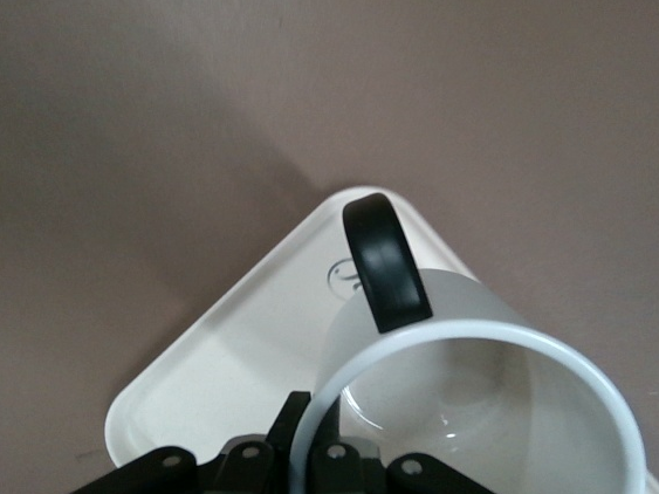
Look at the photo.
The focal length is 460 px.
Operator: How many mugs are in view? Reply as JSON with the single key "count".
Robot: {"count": 1}
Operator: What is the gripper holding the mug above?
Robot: A white tray
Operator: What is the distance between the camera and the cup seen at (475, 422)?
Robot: 19.1 centimeters
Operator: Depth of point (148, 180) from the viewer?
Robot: 25.6 centimeters
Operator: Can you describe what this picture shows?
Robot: A black gripper is at a white mug with a black handle, over a white tray with rounded corners on a plain brownish surface.
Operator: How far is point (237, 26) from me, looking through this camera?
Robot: 25.0 centimeters
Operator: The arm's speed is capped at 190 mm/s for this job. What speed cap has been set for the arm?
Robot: 190 mm/s
